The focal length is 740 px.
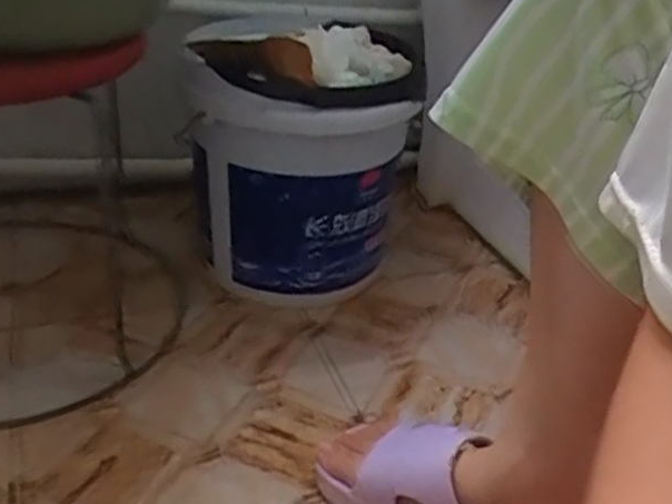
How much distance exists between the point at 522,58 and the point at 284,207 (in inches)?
15.36

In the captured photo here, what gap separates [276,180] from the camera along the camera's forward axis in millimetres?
737

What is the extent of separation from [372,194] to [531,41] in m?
0.39

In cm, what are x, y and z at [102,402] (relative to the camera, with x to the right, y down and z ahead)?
(-21.6, 13.9, 68.1)

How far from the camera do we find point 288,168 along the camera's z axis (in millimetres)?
729

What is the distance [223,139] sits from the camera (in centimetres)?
72.8

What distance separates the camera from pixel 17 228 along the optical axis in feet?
3.00

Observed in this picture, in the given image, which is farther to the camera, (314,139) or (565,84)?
(314,139)

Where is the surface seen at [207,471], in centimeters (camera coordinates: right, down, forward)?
(-11.0, 18.8, 62.9)

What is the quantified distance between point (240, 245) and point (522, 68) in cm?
43.2

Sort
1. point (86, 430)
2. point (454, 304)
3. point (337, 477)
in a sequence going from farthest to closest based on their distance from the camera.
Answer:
point (454, 304), point (86, 430), point (337, 477)

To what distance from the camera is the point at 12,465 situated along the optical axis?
0.60m

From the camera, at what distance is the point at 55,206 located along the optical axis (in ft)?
3.13

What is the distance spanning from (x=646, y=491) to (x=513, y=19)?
24.8 cm

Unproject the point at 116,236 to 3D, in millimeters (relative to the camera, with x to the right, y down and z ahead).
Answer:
(-280, -20, 936)

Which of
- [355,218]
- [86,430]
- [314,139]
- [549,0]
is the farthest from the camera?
[355,218]

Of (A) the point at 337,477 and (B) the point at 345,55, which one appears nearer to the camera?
(A) the point at 337,477

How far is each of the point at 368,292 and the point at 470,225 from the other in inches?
8.38

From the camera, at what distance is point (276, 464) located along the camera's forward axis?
635 mm

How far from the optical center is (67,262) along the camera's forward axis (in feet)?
2.84

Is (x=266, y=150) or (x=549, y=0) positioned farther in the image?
(x=266, y=150)

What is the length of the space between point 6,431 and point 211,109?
1.133ft

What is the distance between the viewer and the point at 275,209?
29.78 inches
